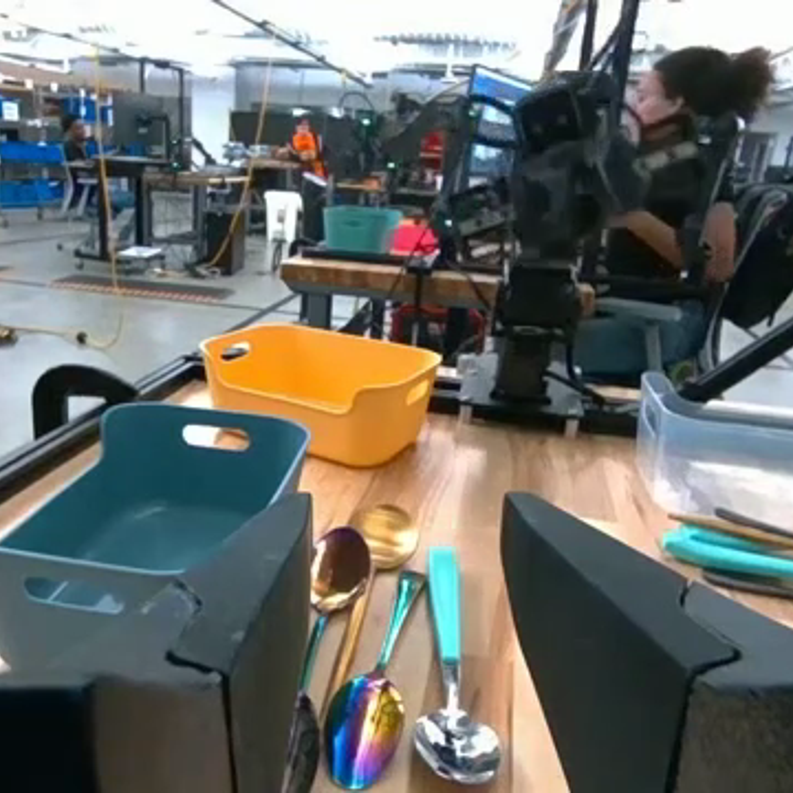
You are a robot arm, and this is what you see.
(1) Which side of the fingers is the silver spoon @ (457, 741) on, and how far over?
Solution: 1.4 inches to the right
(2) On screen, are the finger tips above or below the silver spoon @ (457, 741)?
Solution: above
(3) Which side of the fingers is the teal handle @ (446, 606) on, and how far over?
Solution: 1.8 inches to the right
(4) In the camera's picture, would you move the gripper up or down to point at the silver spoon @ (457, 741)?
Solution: down
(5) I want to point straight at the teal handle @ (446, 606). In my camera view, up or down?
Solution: down
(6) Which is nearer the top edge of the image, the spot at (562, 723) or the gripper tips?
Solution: the gripper tips
